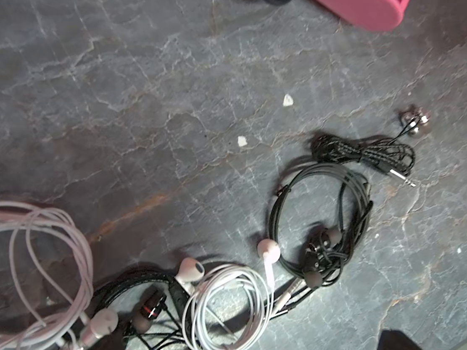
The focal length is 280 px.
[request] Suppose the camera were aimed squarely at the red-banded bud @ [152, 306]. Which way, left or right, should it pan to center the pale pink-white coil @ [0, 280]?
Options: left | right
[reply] left
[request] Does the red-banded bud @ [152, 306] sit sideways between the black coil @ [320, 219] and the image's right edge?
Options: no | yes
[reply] no
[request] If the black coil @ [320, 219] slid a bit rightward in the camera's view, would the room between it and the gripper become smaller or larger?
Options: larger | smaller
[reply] larger
